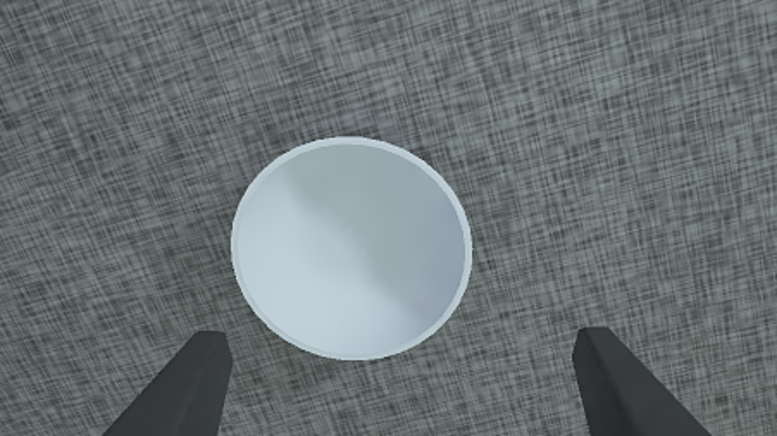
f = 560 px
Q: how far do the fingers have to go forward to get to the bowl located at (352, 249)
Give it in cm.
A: About 12cm, forward only.
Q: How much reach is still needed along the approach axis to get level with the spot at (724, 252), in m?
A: Approx. 0.12m.
